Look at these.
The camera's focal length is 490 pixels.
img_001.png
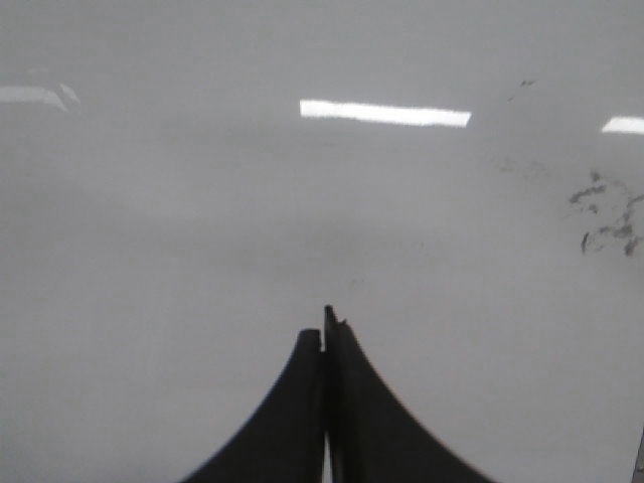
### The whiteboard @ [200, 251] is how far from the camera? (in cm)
36.2 cm.

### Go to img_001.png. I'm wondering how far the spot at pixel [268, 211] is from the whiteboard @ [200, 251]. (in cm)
5.9 cm.

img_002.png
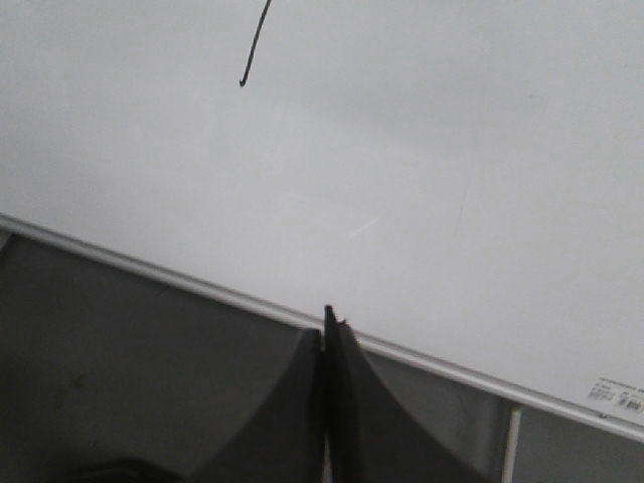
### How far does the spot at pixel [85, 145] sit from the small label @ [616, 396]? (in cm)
52.5 cm.

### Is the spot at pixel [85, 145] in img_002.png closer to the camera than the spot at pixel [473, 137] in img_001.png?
Nope.

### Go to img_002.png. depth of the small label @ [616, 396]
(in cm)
43.9 cm.

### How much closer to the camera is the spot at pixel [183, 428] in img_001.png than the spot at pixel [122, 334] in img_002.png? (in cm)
76.0 cm.

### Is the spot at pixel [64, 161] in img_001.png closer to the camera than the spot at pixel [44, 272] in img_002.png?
Yep.

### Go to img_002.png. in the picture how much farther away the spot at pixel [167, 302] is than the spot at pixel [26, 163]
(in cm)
70.5 cm.

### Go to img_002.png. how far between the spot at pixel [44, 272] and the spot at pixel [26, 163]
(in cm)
84.3 cm.

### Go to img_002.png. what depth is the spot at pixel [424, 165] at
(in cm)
37.9 cm.

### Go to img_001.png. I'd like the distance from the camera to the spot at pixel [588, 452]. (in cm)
37.4 cm.

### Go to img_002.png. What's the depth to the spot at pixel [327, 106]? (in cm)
37.9 cm.

